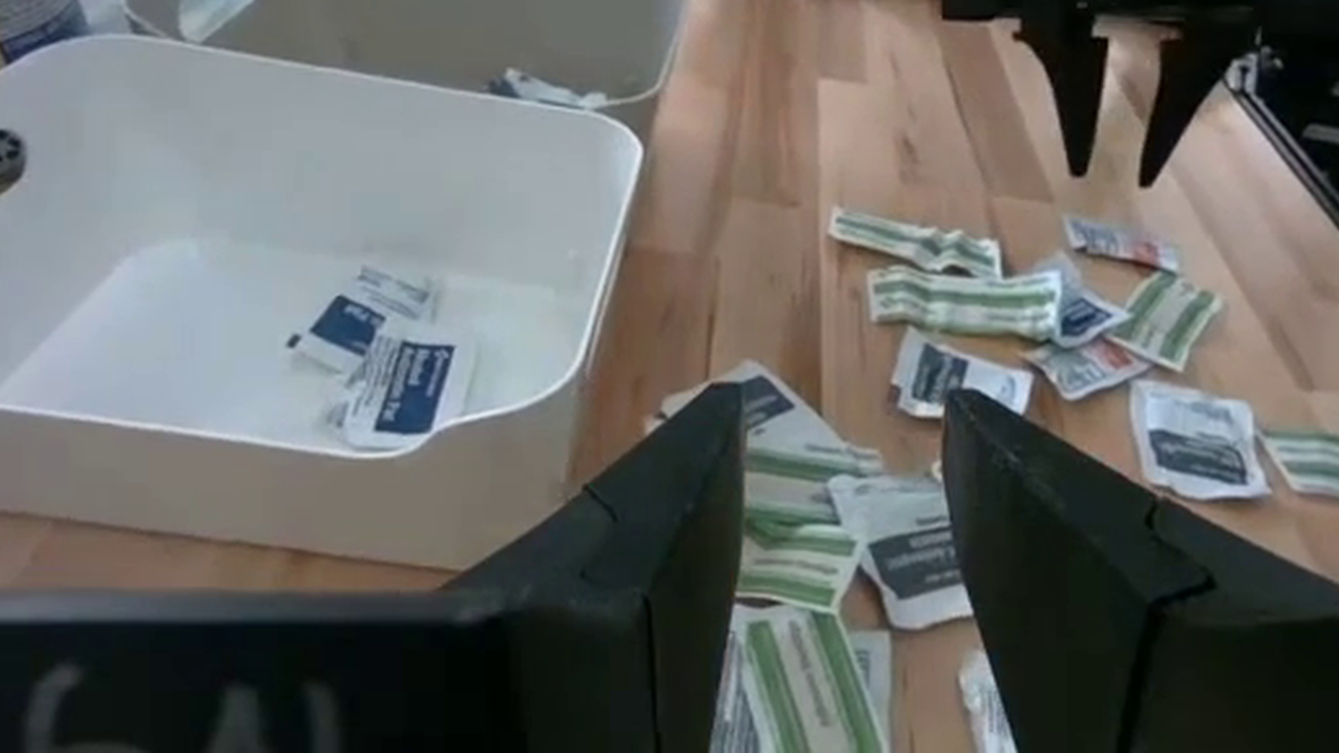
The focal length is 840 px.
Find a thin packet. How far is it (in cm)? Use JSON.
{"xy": [893, 507], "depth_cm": 28.2}
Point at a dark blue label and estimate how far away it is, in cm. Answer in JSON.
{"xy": [421, 364], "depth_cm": 28.5}
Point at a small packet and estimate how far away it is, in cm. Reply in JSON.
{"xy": [1194, 427], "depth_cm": 33.8}
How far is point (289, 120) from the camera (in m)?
0.289
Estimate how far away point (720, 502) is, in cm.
8.0
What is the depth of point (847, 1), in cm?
61.9
